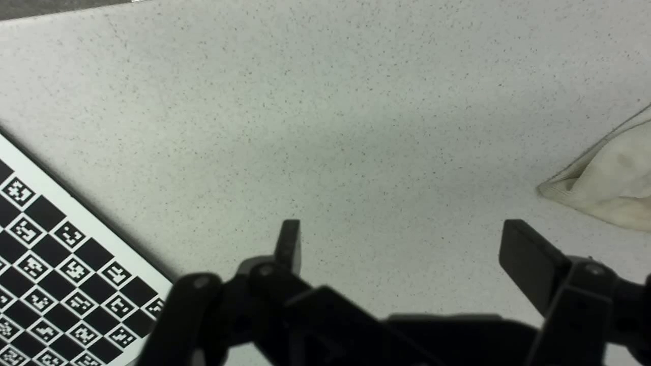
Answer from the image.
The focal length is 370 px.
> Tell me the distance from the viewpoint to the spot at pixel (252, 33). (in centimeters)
roughly 33.2 centimeters
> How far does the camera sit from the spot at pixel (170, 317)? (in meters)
roughly 0.094 meters
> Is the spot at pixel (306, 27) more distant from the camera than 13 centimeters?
yes
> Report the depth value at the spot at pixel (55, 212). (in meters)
roughly 0.381 meters
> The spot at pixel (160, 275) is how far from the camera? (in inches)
roughly 16.2 inches
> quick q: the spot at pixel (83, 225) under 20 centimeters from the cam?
no
